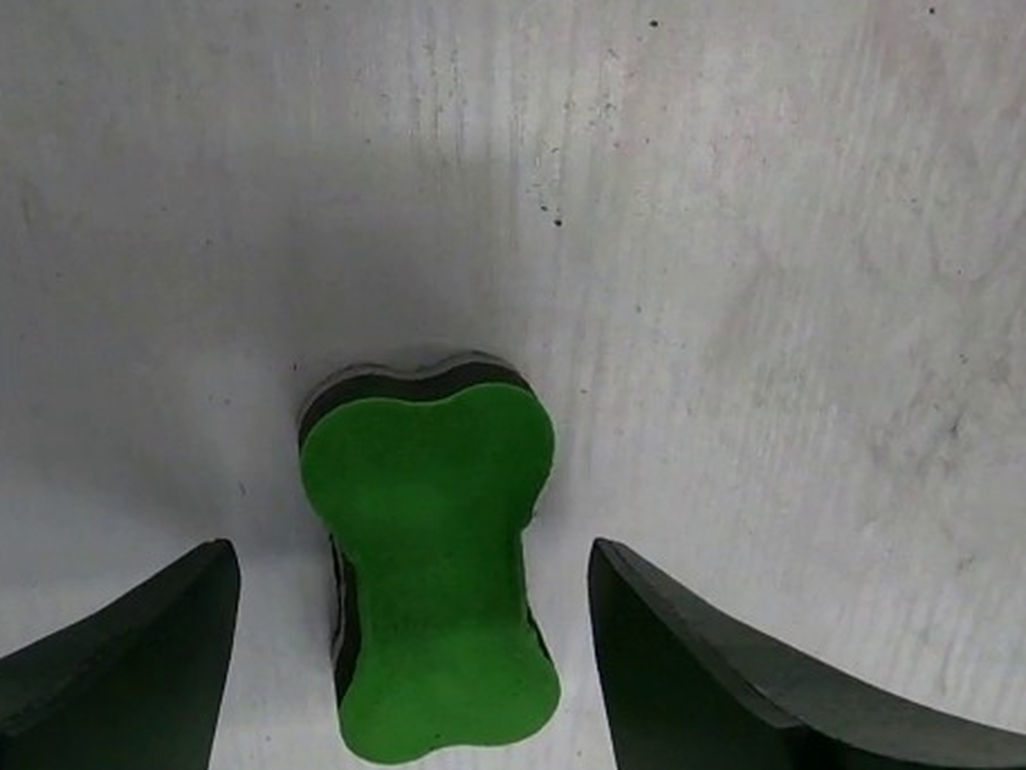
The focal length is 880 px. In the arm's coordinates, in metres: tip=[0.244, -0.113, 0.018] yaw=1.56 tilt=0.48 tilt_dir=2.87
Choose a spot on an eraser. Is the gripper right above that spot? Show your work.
Eraser: at (434, 580)
Spot straight below the gripper: (411, 559)
Error right in the image ≈ 0.003 m
Error up in the image ≈ 0.000 m
Image right, in the arm's axes = (cos(yaw), sin(yaw)) = (cos(1.56), sin(1.56)) = (0.011, 1.000)
Image up, in the arm's axes = (-sin(yaw), cos(yaw)) = (-1.000, 0.011)
Move = error right × image right + error up × image up = 0.003 × (0.011, 1.000) + 0.000 × (-1.000, 0.011) = (0.000, 0.003) m
Goal = tip + move = (0.244, -0.113) + (0.000, 0.003) = (0.244, -0.110) m
Length of the move = √(0.000² + 0.003²) = 0.003 m
Lined up (within 0.02 m)? 0.003 < 0.02, so yes
